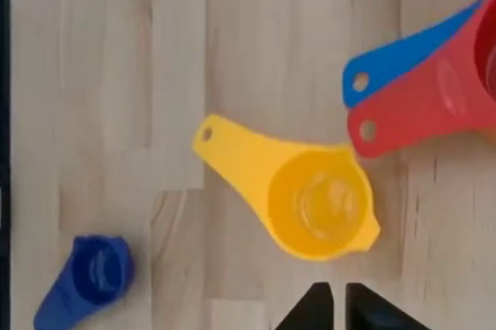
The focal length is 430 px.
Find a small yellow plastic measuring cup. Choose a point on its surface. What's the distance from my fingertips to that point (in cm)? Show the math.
Where the fingertips would meet: at (343, 297), depth ~ 10.9 cm
Small yellow plastic measuring cup: at (317, 205), depth ~ 27.5 cm
Ahead = object depth - fingertip depth = 27.5 - 10.9 = 16.6 cm
Right of the fingertips ~ -0.1 cm
Down from the fingertips ~ -3.1 cm
Distance = sqrt(ahead**2 + right**2 + down**2) = sqrt(16.6**2 + (-0.1)**2 + (-3.1)**2) = 16.9 cm
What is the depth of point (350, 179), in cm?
25.4
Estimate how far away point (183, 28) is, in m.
0.31
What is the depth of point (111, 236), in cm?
33.2
